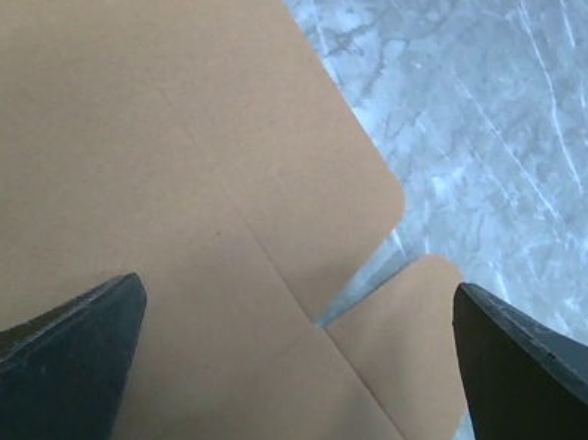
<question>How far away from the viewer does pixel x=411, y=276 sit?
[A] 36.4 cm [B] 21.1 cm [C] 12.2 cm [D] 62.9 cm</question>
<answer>[B] 21.1 cm</answer>
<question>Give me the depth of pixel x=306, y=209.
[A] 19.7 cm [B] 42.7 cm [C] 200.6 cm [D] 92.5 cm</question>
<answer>[A] 19.7 cm</answer>
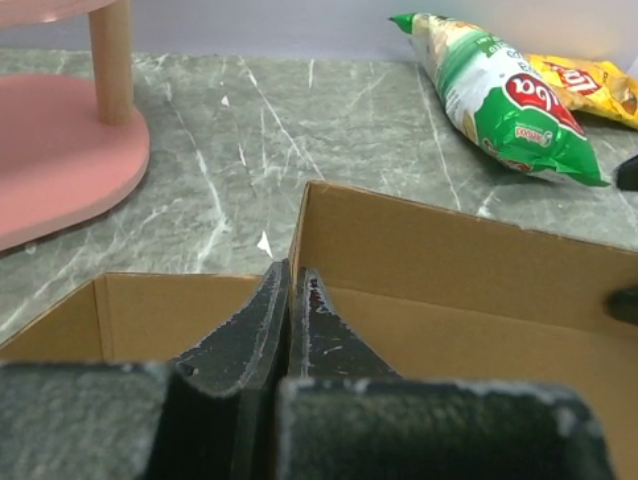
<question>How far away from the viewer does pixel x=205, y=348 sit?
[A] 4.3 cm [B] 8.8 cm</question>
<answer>[B] 8.8 cm</answer>
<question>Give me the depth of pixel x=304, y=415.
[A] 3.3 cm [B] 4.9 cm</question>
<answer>[A] 3.3 cm</answer>
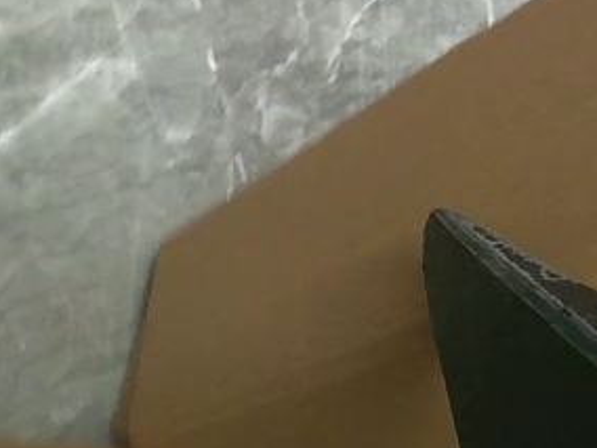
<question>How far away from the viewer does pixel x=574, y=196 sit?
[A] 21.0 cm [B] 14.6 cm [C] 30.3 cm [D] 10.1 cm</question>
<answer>[B] 14.6 cm</answer>
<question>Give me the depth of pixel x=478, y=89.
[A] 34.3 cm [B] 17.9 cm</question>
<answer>[B] 17.9 cm</answer>
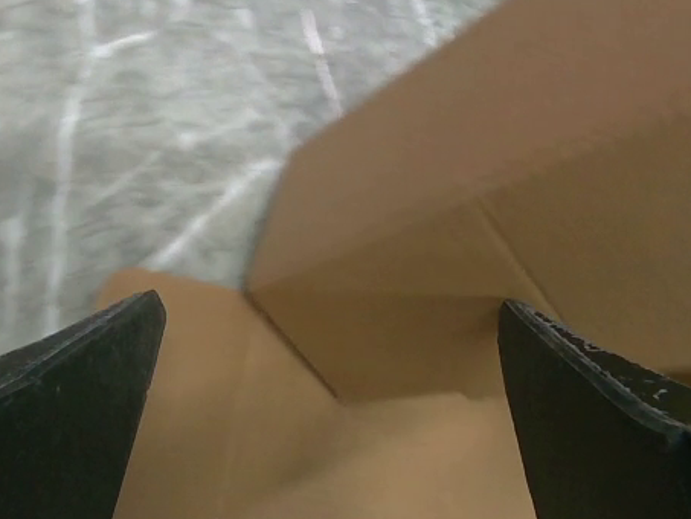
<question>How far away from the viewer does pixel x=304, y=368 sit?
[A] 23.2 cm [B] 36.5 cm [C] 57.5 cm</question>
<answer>[A] 23.2 cm</answer>
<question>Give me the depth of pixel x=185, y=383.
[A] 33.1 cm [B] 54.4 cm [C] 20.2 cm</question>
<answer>[C] 20.2 cm</answer>
